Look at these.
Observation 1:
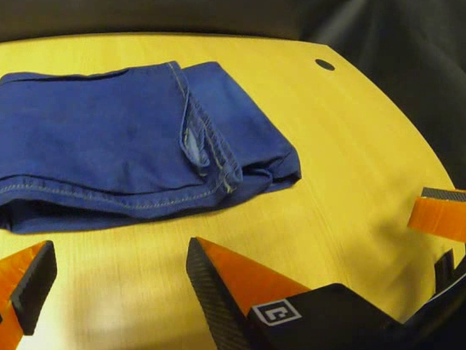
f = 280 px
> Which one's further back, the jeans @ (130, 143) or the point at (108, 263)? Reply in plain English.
Comparing the jeans @ (130, 143) with the point at (108, 263), the object at greater depth is the jeans @ (130, 143).
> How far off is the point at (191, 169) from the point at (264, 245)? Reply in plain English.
Between the point at (264, 245) and the point at (191, 169), the distance is 11.4 centimetres.
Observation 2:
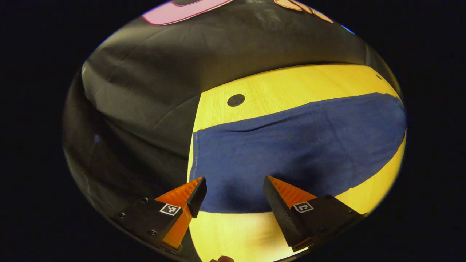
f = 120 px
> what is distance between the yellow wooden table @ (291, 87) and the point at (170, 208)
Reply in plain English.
A straight line from the yellow wooden table @ (291, 87) to the point at (170, 208) would be 36.3 centimetres long.
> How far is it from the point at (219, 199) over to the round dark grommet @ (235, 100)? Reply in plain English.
The vector from the point at (219, 199) to the round dark grommet @ (235, 100) has a length of 27.1 centimetres.
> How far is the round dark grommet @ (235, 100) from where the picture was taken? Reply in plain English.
The round dark grommet @ (235, 100) is at a depth of 30.7 centimetres.
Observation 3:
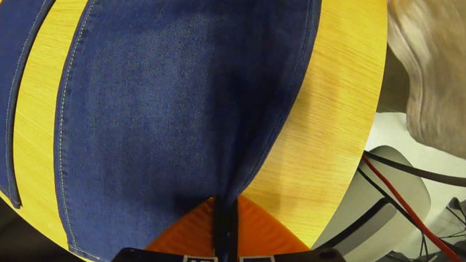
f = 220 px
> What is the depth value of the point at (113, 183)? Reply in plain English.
Judging by eye, the point at (113, 183) is 12.5 centimetres from the camera.
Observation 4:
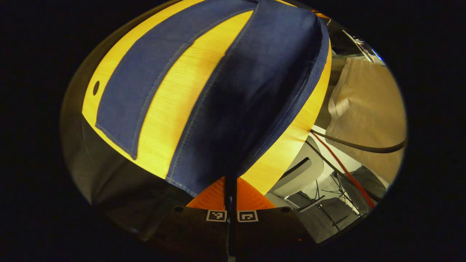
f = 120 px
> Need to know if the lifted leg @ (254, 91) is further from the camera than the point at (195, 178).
No.
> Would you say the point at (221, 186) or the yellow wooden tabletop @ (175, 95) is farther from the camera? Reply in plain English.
Of the two, the point at (221, 186) and the yellow wooden tabletop @ (175, 95), the farther is the yellow wooden tabletop @ (175, 95).
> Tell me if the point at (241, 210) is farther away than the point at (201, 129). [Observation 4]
No.
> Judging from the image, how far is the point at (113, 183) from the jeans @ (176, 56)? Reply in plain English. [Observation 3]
Taking depth into account, the point at (113, 183) and the jeans @ (176, 56) are 10.3 centimetres apart.
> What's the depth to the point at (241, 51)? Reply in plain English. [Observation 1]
Seen from the camera, the point at (241, 51) lies at a depth of 50.7 centimetres.
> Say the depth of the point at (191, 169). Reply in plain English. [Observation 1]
The distance from the camera to the point at (191, 169) is 25.6 centimetres.
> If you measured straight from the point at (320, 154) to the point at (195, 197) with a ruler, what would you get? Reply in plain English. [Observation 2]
Taking depth into account, the point at (320, 154) and the point at (195, 197) are 18.8 centimetres apart.
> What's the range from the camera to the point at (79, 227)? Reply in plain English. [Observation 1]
The camera sees the point at (79, 227) at a depth of 20.7 centimetres.
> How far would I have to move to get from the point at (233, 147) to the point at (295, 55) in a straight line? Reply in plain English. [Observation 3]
The straight-line distance between the point at (233, 147) and the point at (295, 55) is 7.3 centimetres.
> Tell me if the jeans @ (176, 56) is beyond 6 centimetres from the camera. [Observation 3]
Yes.
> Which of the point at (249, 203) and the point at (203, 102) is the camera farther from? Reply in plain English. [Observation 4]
Of the point at (249, 203) and the point at (203, 102), the camera is farther from the point at (203, 102).
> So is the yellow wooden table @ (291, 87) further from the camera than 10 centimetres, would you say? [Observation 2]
Yes.
